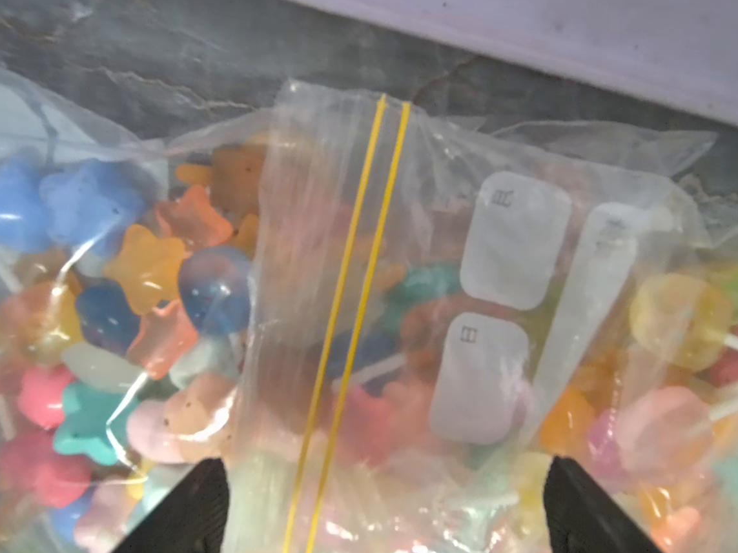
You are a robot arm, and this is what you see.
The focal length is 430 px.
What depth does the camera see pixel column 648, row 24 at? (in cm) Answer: 9.7
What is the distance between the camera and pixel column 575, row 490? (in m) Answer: 0.086
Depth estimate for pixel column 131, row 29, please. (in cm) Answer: 10.8
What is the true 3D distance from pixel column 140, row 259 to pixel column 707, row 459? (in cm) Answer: 15.0
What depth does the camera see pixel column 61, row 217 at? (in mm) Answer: 110
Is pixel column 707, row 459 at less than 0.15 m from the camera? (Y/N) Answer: Y.
